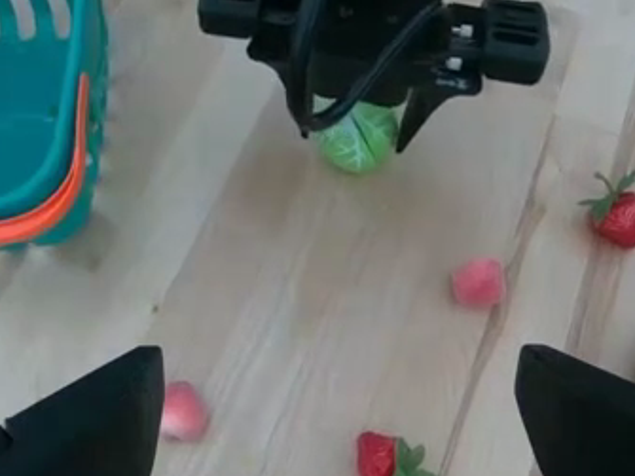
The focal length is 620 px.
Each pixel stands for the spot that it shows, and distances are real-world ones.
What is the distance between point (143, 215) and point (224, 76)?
12.1 centimetres

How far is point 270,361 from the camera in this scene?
0.36 metres

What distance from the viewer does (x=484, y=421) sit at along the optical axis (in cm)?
34.9

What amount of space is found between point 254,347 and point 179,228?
3.67 inches

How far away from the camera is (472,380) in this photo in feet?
1.18

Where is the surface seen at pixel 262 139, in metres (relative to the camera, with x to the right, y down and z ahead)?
(-0.038, -0.067, 0.422)

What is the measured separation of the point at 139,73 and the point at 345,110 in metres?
0.23

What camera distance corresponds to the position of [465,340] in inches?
14.52

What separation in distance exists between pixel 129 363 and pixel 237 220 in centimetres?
30.2

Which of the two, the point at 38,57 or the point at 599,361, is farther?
the point at 38,57

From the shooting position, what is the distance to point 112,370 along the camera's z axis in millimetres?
91

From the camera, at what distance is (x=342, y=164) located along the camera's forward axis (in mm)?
395

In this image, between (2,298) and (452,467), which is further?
(2,298)

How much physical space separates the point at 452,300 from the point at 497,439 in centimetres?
8.5

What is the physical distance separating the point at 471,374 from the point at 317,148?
0.18m

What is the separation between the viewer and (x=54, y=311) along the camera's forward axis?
1.196 ft

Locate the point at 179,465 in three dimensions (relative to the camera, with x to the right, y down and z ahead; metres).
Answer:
(-0.077, 0.126, 0.331)

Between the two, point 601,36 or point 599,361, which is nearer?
point 599,361

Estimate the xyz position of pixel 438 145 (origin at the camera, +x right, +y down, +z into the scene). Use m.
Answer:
(0.082, -0.063, 0.426)

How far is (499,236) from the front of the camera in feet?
1.31

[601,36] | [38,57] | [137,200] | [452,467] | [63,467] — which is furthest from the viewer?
[601,36]

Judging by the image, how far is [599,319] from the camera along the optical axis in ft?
1.24

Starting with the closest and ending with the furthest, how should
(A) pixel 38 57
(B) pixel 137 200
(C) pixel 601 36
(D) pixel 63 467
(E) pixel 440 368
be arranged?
(D) pixel 63 467 < (E) pixel 440 368 < (B) pixel 137 200 < (A) pixel 38 57 < (C) pixel 601 36
